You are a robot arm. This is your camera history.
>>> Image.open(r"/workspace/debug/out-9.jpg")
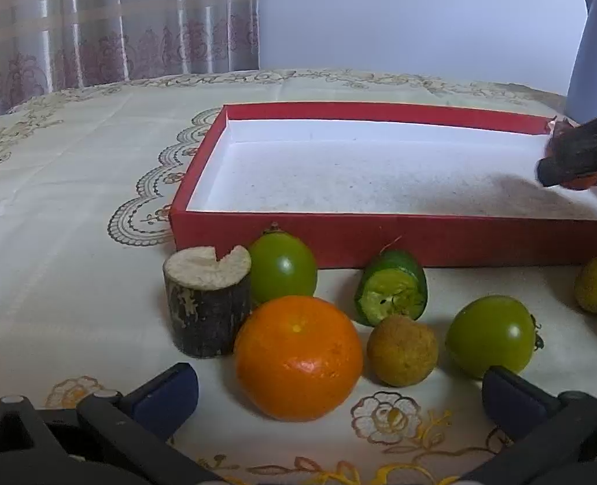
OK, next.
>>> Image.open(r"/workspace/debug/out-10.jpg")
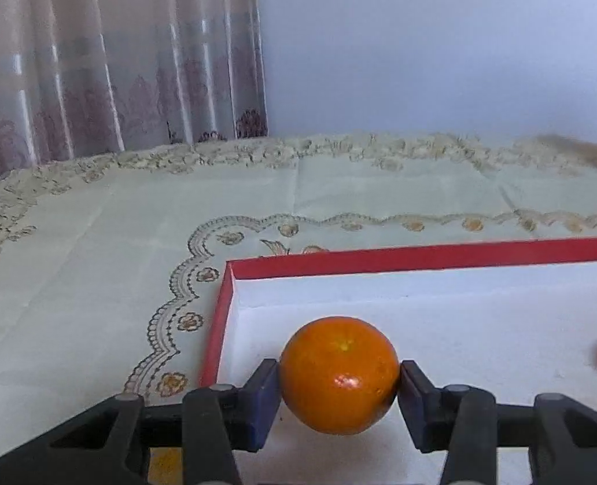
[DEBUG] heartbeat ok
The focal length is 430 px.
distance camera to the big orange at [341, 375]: 0.128m
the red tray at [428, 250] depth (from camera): 0.253m
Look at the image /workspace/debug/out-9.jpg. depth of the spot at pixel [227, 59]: 1.247m
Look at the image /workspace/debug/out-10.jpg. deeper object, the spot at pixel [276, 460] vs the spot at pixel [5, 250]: the spot at pixel [5, 250]
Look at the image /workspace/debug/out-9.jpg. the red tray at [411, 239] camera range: 0.198m
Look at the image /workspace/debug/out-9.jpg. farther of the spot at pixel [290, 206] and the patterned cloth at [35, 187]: the patterned cloth at [35, 187]
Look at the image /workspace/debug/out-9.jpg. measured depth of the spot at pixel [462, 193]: 0.282m
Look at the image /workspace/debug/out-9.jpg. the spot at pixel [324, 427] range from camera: 0.135m
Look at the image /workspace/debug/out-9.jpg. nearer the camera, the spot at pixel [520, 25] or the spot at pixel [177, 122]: the spot at pixel [177, 122]
